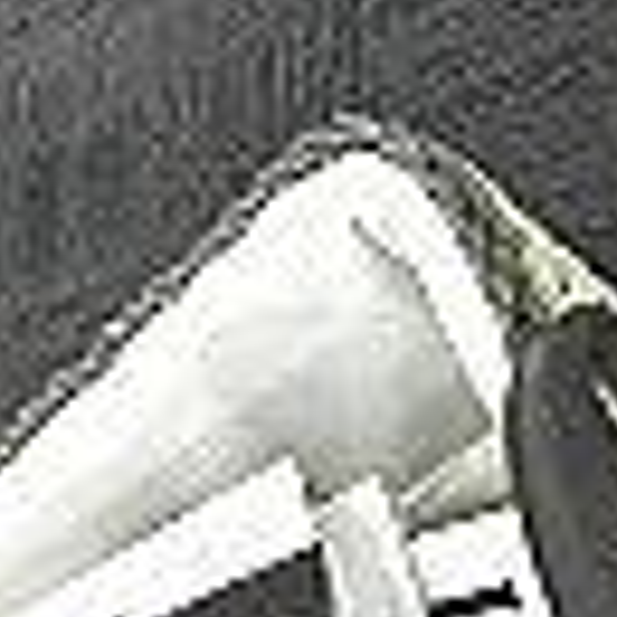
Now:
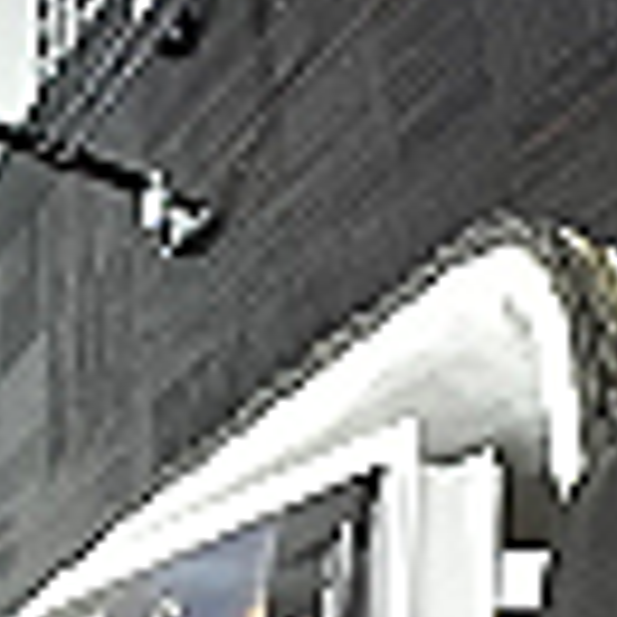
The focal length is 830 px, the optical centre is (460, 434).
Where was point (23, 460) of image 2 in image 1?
out of view
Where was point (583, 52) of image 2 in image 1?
out of view
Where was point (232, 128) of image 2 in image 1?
out of view
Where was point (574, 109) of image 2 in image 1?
out of view
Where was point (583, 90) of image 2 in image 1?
out of view
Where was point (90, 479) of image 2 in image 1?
out of view
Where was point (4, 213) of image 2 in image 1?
out of view
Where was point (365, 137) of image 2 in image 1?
out of view
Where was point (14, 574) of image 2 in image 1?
out of view
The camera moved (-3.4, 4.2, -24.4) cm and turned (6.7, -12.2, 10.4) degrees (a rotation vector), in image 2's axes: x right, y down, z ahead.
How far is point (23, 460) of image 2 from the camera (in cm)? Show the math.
In image 1: out of view, so can't triangulate
Estimated depth: about 139.6 cm
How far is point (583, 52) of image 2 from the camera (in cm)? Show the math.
In image 1: out of view, so can't triangulate
Estimated depth: about 67.2 cm
